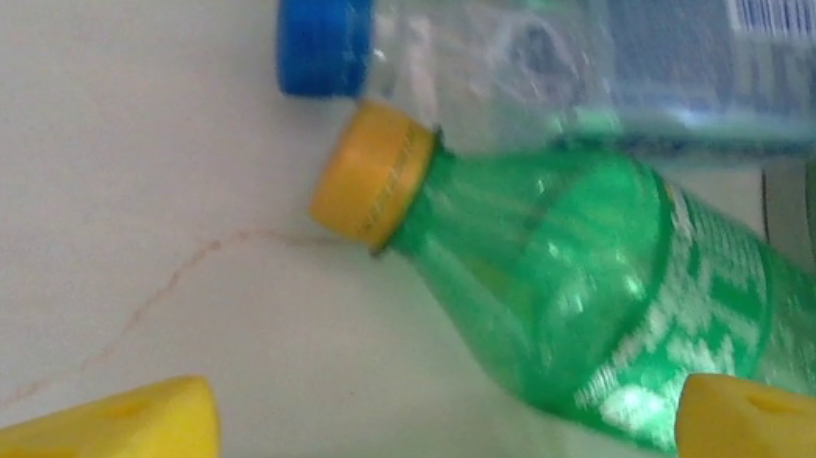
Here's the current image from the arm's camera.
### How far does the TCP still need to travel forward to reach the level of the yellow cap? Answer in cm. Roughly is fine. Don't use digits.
Four centimetres

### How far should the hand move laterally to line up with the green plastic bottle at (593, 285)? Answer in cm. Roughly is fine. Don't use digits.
Right by three centimetres

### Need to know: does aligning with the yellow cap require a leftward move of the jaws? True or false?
True

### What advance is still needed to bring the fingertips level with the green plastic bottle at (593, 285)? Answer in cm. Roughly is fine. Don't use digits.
Three centimetres

